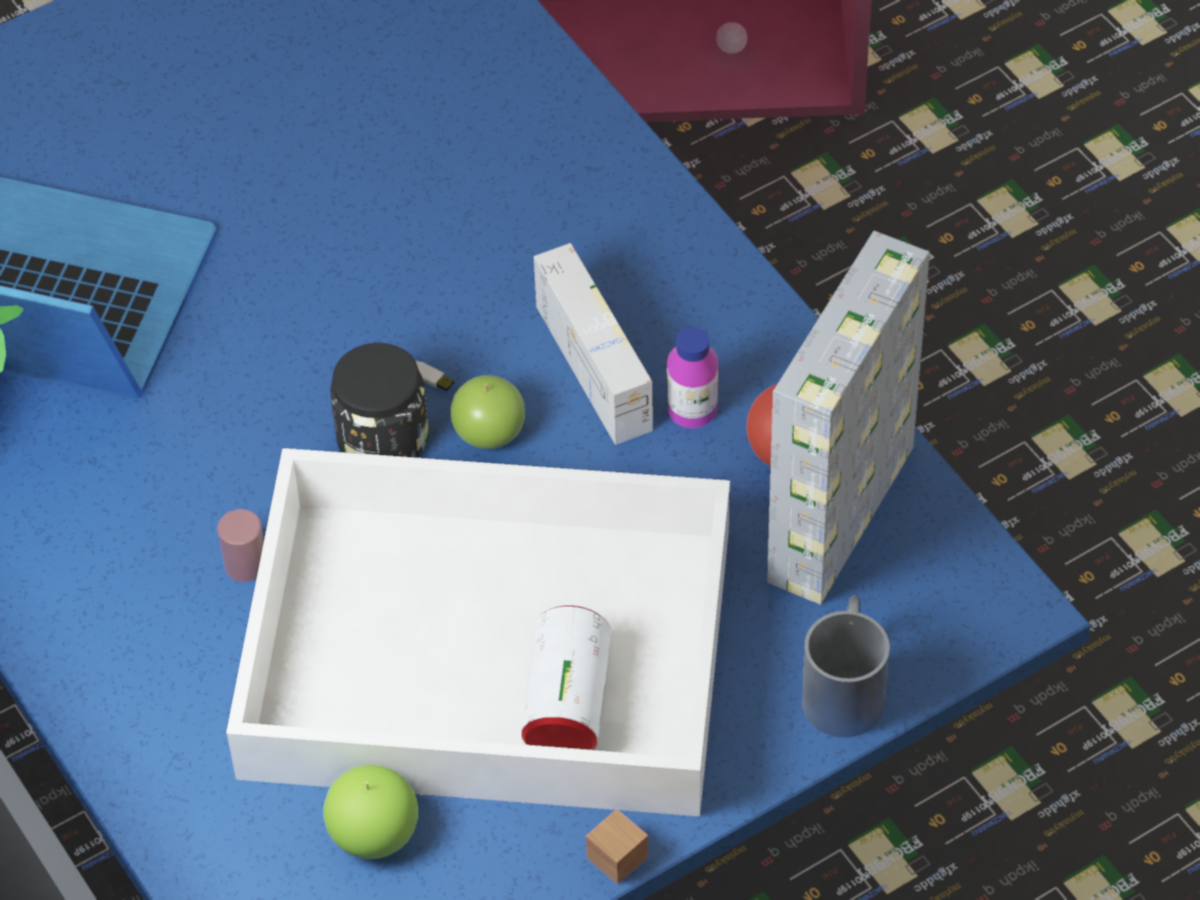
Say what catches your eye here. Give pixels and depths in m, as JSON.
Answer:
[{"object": "box", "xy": [593, 344], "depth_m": 3.215}, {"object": "cylinder", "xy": [241, 544], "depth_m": 3.111}]

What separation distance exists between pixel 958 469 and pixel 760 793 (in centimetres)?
119.5

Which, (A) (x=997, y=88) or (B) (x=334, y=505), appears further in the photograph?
(A) (x=997, y=88)

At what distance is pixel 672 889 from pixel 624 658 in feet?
2.553

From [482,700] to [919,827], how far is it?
0.923m

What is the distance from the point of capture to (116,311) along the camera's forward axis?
3.332m

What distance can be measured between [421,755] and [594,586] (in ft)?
0.864

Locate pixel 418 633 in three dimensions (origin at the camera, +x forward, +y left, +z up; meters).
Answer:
(3.118, 0.160, -0.162)

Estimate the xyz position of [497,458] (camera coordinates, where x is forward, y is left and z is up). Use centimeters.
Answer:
(323.5, 9.4, -0.8)

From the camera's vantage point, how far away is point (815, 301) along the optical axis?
430.1 centimetres

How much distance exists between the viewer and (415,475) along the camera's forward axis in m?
3.146

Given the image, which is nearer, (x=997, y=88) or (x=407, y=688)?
(x=407, y=688)

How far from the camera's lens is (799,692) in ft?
10.094

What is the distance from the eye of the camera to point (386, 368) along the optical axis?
10.434 feet

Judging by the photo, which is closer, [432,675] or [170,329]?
[432,675]

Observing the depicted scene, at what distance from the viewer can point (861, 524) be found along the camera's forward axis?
3159mm

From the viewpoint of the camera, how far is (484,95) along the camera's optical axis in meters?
3.504

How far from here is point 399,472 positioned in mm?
3145
